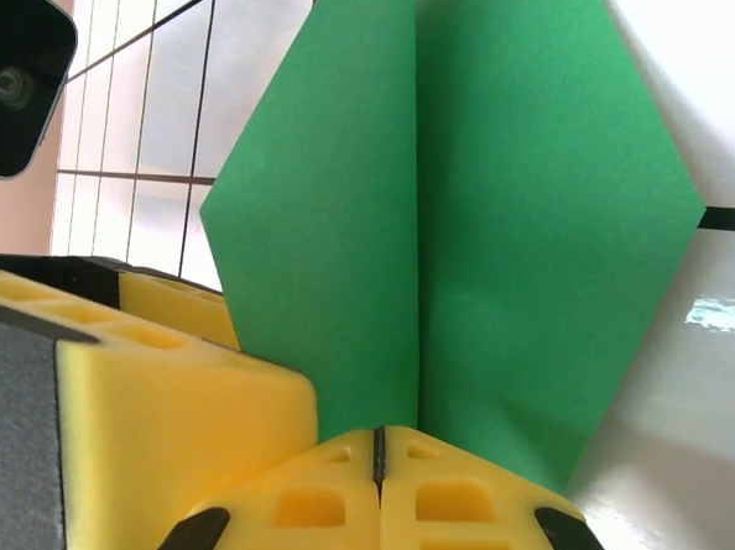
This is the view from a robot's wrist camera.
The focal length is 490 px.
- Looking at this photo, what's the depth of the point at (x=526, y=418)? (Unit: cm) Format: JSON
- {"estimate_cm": 10.8}
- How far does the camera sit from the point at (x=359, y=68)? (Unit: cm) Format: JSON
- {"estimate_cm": 9.8}
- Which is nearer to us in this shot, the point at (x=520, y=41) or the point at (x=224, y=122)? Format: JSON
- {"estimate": "point at (x=520, y=41)"}
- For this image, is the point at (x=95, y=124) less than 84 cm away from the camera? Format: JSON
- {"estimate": true}
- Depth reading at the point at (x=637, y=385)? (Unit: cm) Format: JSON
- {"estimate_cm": 9.4}
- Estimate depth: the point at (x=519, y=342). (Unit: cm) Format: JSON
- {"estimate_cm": 10.9}
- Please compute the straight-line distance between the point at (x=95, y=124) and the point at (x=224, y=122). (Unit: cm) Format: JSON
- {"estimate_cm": 27.2}
